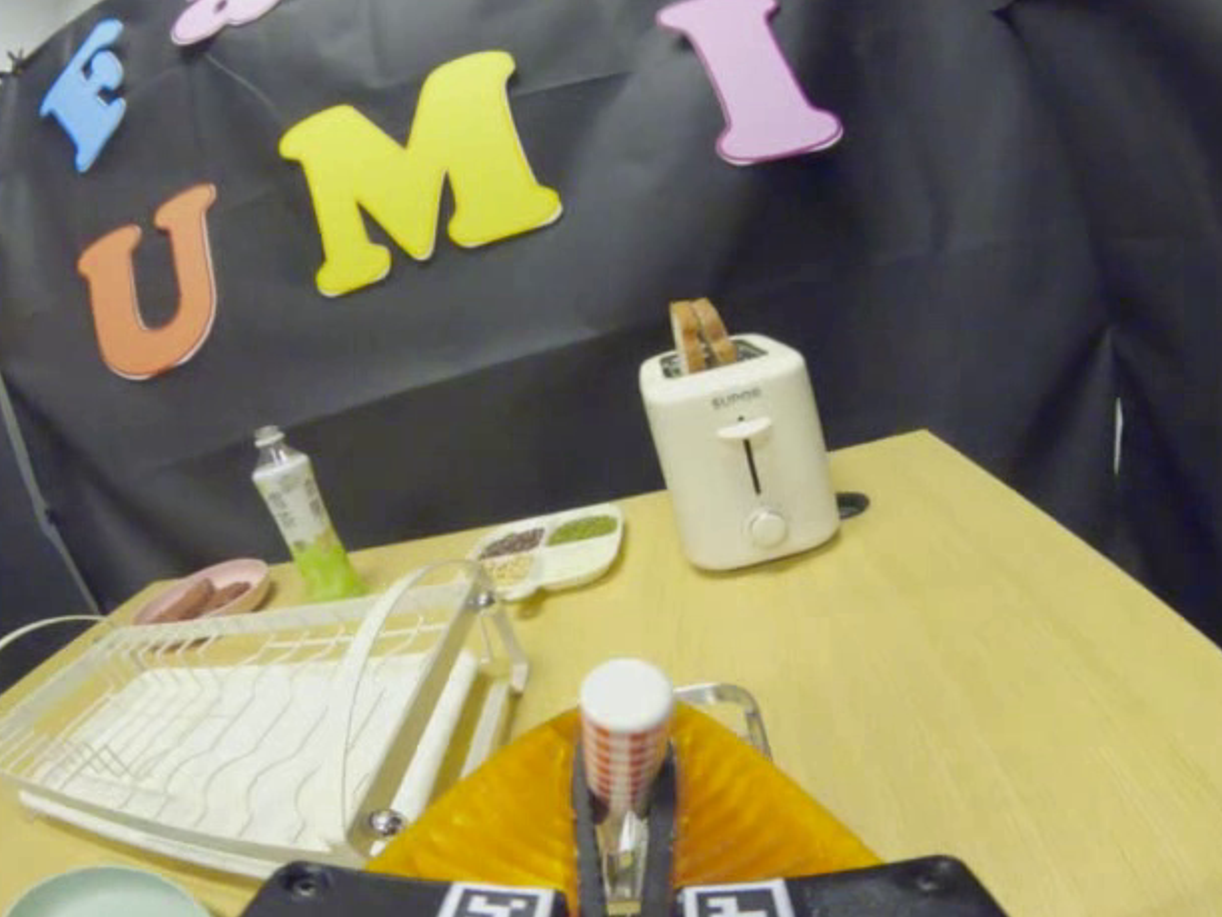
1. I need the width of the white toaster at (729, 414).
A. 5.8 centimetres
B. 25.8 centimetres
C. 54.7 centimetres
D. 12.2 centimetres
D. 12.2 centimetres
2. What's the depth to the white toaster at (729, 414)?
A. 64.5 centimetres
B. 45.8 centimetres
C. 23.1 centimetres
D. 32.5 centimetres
B. 45.8 centimetres
